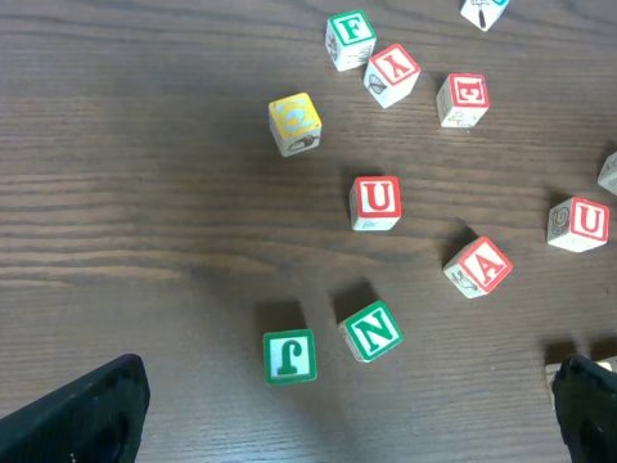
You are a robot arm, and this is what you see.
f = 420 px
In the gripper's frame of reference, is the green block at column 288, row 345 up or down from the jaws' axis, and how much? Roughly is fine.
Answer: down 4 inches
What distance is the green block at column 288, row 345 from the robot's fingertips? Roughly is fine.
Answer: about 6 inches
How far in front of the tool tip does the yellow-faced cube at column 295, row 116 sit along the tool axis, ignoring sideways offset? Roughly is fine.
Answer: about 9 inches
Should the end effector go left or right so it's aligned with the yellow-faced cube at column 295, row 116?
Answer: left
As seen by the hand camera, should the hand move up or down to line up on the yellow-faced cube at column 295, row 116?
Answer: up
